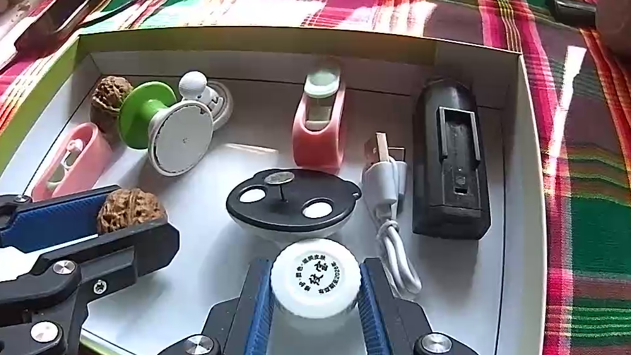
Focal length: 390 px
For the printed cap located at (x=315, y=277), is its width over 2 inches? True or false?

false

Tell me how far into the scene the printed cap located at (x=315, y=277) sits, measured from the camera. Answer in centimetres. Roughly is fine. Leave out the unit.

11

